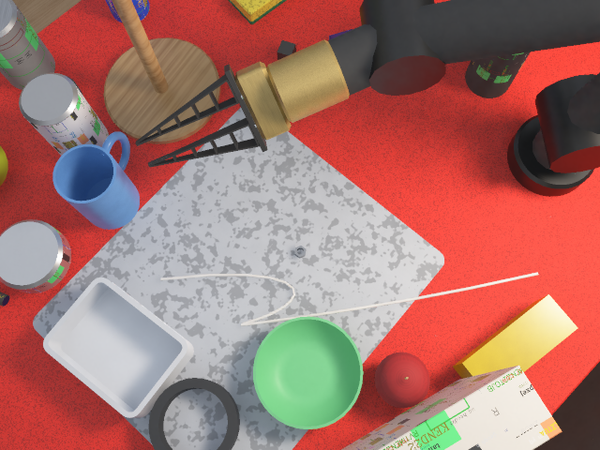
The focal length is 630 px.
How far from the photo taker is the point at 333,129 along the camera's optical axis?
0.811m

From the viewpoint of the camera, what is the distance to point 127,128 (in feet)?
2.628

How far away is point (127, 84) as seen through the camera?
81.9 centimetres

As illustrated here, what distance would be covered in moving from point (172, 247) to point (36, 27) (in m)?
1.077

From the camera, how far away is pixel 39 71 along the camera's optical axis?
80.8cm

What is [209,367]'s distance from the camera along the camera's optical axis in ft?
2.381

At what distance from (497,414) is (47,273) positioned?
514 mm

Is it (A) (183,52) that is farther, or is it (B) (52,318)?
(A) (183,52)

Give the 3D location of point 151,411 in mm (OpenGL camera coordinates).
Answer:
(-164, -205, -689)

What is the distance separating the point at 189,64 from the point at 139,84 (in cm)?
7.2

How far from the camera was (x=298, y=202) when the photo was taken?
2.567 feet

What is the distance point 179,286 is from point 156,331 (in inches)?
2.34

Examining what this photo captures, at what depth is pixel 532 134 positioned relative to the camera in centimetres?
76.6

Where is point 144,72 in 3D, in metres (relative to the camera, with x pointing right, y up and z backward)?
(-0.204, 0.201, -0.824)

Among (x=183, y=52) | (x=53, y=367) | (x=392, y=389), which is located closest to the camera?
(x=392, y=389)

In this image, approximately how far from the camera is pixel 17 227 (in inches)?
29.24

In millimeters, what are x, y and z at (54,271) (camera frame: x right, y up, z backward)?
(-286, -54, -730)

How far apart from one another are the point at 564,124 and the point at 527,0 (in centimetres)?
17.8

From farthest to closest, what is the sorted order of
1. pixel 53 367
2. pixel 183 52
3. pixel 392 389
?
pixel 183 52, pixel 53 367, pixel 392 389

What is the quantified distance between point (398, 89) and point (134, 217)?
0.360m

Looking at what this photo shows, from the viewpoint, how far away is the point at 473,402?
50.1 cm

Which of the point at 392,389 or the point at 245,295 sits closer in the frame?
the point at 392,389

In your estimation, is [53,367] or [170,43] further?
[170,43]
